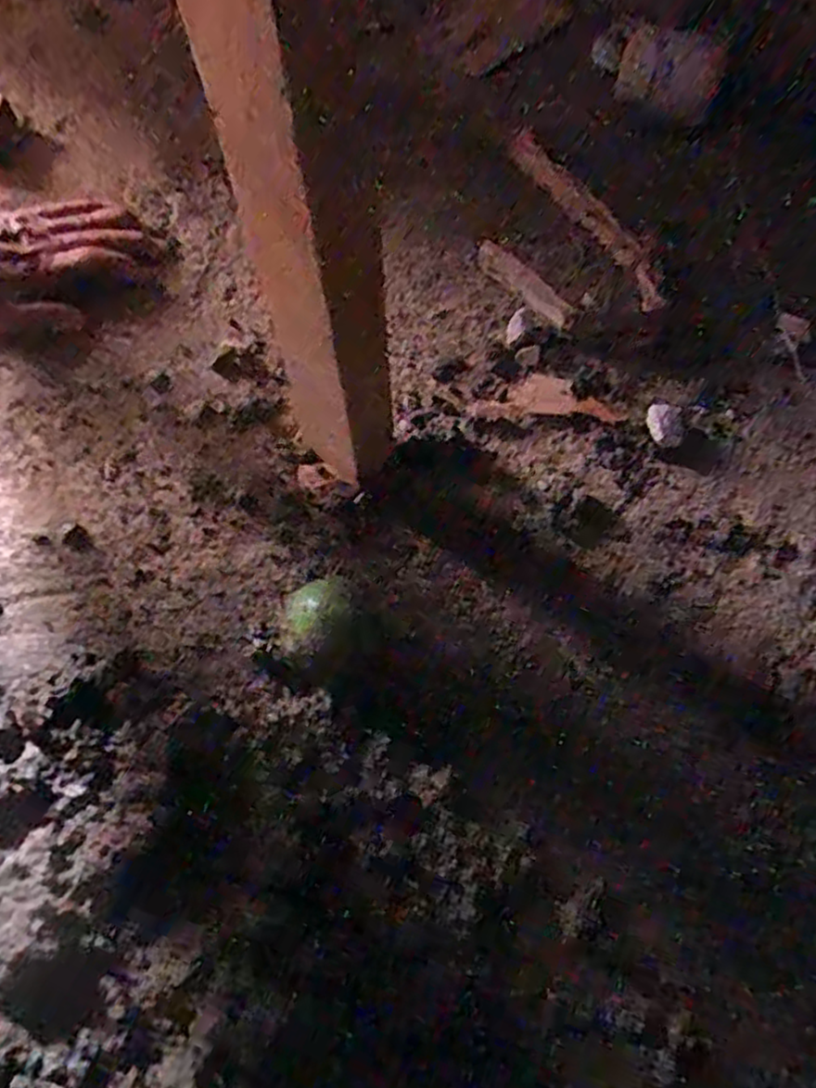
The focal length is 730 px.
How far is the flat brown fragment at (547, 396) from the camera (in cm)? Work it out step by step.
Edges: (467, 409), (627, 414)
True size ≈ 11.7 cm
Size in the image = √((627 − 467)² + (414 − 409)²) = 160 px
Depth = focal length × true size / size in the image = 730 × 11.7 / 160 = 53.4 cm
